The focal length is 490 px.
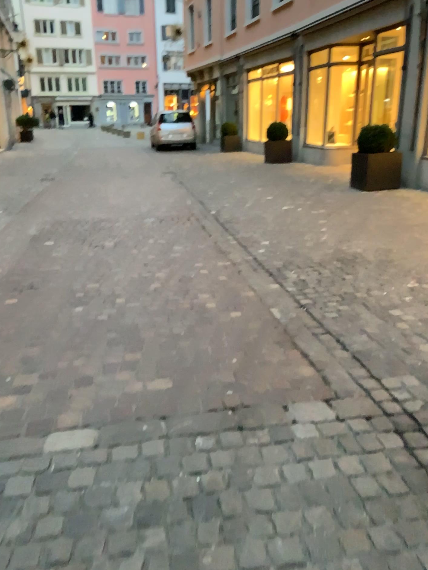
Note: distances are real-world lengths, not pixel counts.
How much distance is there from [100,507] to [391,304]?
8.06ft

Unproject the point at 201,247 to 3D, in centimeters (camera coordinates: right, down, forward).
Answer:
(-12, -38, 495)

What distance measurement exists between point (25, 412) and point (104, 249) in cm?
285

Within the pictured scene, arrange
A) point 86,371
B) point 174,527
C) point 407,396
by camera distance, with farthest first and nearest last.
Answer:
point 86,371, point 407,396, point 174,527

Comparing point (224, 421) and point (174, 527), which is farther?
point (224, 421)

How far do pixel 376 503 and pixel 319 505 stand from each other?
20 centimetres

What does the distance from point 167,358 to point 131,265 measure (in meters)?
1.84

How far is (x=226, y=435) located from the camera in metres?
2.02

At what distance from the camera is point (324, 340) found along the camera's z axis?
2.90 metres

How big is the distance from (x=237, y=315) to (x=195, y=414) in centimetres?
117

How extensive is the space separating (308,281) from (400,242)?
1.52 metres

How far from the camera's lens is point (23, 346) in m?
2.84

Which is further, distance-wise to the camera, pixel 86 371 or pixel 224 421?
pixel 86 371

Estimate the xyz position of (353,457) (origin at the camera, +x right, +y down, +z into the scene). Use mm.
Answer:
(543, 673, 1902)

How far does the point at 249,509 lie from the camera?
166cm

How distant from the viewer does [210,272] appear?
13.6 ft

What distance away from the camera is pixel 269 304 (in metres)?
3.46

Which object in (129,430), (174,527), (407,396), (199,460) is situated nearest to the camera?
(174,527)

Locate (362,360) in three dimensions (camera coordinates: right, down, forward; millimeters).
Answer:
(809, 411, 2651)

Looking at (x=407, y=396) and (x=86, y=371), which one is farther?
(x=86, y=371)

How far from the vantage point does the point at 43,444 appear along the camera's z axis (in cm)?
199

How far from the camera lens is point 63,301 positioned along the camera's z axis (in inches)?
138

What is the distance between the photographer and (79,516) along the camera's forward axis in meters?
1.63
